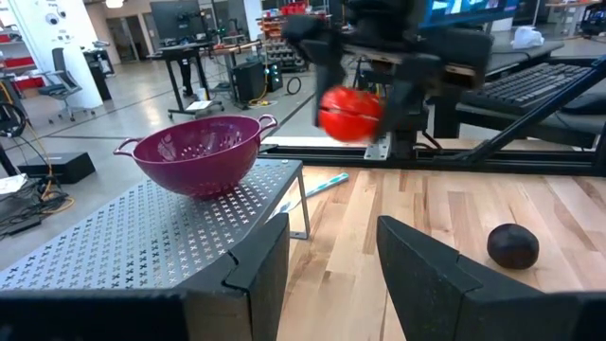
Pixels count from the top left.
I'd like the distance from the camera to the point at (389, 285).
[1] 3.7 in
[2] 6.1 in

1

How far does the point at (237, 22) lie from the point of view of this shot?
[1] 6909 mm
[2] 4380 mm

2

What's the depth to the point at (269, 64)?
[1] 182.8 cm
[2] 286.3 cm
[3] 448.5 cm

3

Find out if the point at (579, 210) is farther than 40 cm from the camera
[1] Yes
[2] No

1

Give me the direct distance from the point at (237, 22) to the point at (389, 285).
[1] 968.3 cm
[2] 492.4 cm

2

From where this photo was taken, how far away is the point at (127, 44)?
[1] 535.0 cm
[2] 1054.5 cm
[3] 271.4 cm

1

